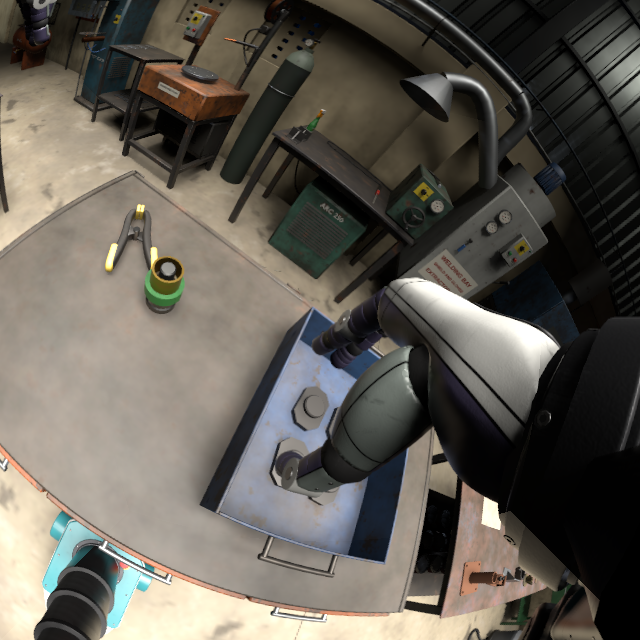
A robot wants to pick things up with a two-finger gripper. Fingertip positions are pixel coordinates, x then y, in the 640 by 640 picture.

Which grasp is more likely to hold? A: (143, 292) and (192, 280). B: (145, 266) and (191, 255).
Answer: A

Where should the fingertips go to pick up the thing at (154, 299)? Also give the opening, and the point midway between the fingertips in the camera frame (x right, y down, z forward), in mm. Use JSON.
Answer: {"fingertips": [[141, 278], [188, 289]], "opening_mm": 74, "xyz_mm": [-225, -52, 366]}

